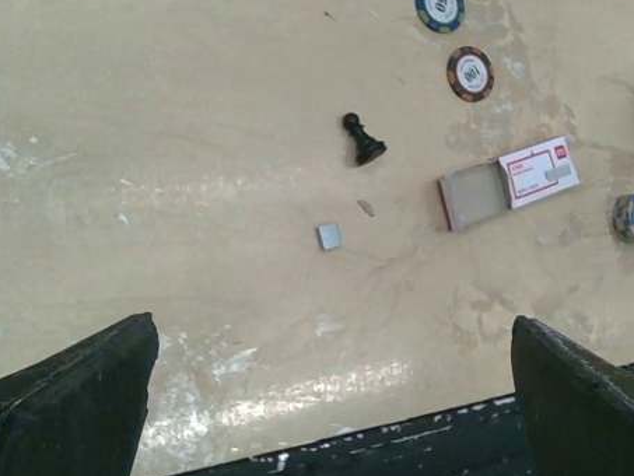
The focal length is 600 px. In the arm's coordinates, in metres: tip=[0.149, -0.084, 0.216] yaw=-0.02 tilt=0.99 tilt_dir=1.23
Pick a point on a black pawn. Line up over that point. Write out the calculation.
Black pawn: at (363, 140)
Where the gripper would land: (182, 297)
Error right in the picture ~ 0.105 m
Error up in the picture ~ 0.096 m
Picture right, in the arm's axes = (cos(yaw), sin(yaw)) = (cos(-0.02), sin(-0.02)) = (1.000, -0.020)
Picture up, in the arm's axes = (-sin(yaw), cos(yaw)) = (0.020, 1.000)
Move = error right * picture right + error up * picture up = 0.105 * (1.000, -0.020) + 0.096 * (0.020, 1.000) = (0.107, 0.094) m
Target = tip + move = (0.149, -0.084) + (0.107, 0.094) = (0.256, 0.010) m
Distance to move = sqrt(0.107**2 + 0.094**2) = 0.142 m
Lined up before the move (within 0.02 m)? 0.142 >= 0.02, so no
